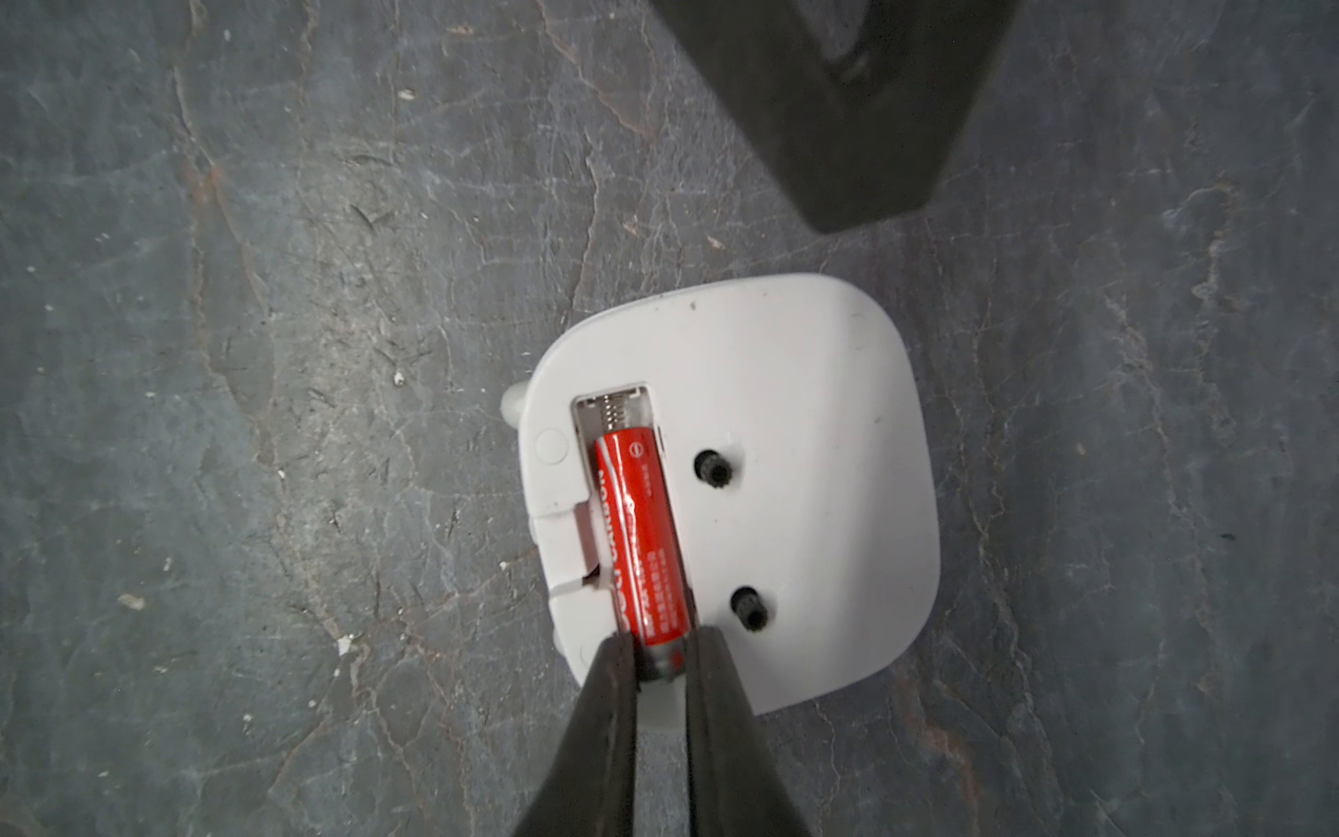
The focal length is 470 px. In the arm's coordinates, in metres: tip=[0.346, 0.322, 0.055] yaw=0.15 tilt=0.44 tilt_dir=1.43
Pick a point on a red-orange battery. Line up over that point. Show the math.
Red-orange battery: pixel (639, 524)
Where the gripper would land: (661, 670)
Gap right in the picture ≈ -0.004 m
Gap up in the picture ≈ 0.027 m
Picture right, in the arm's axes = (cos(yaw), sin(yaw)) = (cos(0.15), sin(0.15)) = (0.989, 0.149)
Picture up, in the arm's axes = (-sin(yaw), cos(yaw)) = (-0.149, 0.989)
Move = gap right * picture right + gap up * picture up = -0.004 * (0.989, 0.149) + 0.027 * (-0.149, 0.989) = (-0.008, 0.026) m
Goal = tip + move = (0.346, 0.322) + (-0.008, 0.026) = (0.338, 0.348) m
Length of the move = sqrt((-0.008)^2 + 0.026^2) = 0.027 m
Lined up before moving (within 0.02 m)? 0.027 >= 0.02, so no
